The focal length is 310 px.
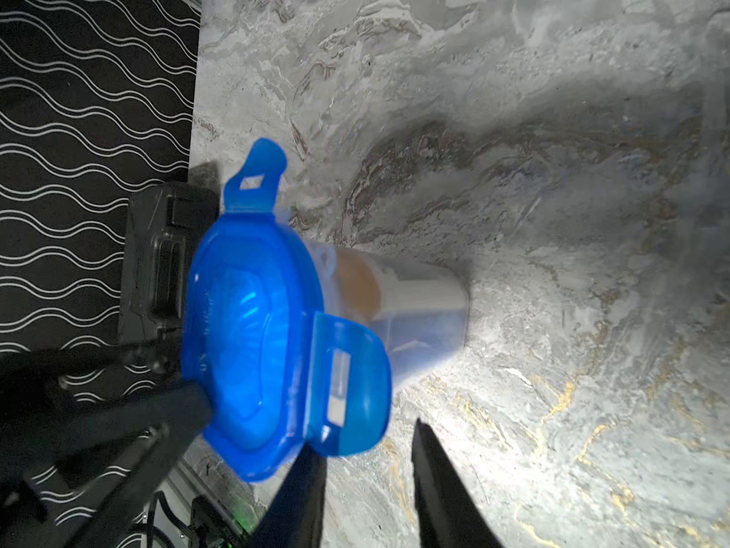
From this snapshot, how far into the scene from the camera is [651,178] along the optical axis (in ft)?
0.485

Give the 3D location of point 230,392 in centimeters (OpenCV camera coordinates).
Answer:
(-5.0, 4.1, 11.5)

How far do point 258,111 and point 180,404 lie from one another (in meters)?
0.360

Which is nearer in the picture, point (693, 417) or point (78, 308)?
point (693, 417)

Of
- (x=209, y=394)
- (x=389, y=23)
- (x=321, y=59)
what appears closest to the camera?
(x=209, y=394)

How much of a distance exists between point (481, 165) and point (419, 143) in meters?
0.054

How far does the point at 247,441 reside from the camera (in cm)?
10.8

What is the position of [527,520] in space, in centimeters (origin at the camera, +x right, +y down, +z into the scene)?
(9.3, 13.1, 17.5)

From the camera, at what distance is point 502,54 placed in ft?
0.647

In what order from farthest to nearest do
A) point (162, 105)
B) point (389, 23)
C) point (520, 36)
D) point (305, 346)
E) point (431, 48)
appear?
1. point (162, 105)
2. point (389, 23)
3. point (431, 48)
4. point (520, 36)
5. point (305, 346)

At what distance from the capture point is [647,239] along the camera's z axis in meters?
0.148

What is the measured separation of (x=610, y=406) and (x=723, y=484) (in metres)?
0.043

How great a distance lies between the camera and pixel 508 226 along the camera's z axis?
7.45 inches

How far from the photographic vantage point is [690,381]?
0.447ft

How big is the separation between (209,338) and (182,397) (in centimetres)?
2.1

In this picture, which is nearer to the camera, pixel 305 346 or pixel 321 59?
pixel 305 346

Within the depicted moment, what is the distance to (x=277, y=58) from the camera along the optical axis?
14.17 inches

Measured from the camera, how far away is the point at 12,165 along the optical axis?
1.346ft

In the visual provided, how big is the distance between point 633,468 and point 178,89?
2.359 feet

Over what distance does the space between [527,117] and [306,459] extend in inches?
8.14

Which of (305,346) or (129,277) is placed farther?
(129,277)

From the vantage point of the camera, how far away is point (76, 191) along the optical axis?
1.502 feet

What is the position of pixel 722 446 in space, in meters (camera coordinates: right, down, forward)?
(0.155, 0.070, 0.129)
